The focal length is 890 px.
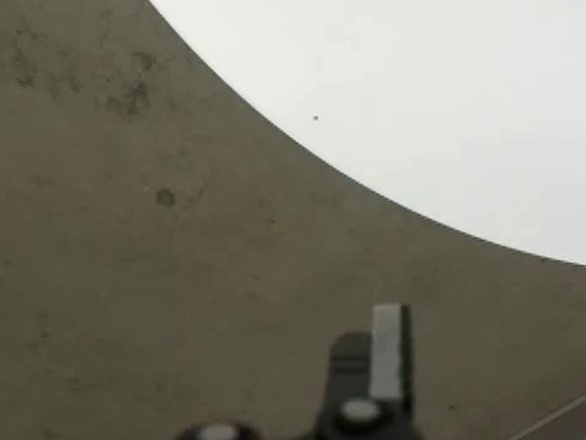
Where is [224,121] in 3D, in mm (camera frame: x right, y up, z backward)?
(-115, 170, -1586)

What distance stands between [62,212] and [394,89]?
127.6 centimetres

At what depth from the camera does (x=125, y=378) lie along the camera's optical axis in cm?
206.2

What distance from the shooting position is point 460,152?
0.601m

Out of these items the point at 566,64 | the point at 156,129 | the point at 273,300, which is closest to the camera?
the point at 566,64

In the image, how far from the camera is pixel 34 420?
2.181 metres

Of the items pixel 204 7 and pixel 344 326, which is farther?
pixel 344 326

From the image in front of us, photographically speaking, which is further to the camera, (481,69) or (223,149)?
(223,149)

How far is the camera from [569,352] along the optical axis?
74.61 inches

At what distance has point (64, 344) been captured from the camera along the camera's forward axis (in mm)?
1999

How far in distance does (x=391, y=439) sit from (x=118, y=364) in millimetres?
1976

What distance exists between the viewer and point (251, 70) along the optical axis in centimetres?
57.6

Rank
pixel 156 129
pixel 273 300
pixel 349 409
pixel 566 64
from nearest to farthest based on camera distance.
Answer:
pixel 349 409 → pixel 566 64 → pixel 156 129 → pixel 273 300

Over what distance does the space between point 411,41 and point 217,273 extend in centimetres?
131.1

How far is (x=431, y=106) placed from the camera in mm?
579

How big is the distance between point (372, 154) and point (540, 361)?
1.449 m

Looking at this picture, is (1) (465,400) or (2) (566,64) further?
(1) (465,400)

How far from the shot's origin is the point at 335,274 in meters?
1.805

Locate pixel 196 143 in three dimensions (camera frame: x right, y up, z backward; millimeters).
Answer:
(-167, 135, -1622)

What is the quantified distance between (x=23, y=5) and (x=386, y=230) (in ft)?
2.421

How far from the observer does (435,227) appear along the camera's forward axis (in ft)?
5.564

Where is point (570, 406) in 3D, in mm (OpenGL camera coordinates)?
(651, -437, -2008)
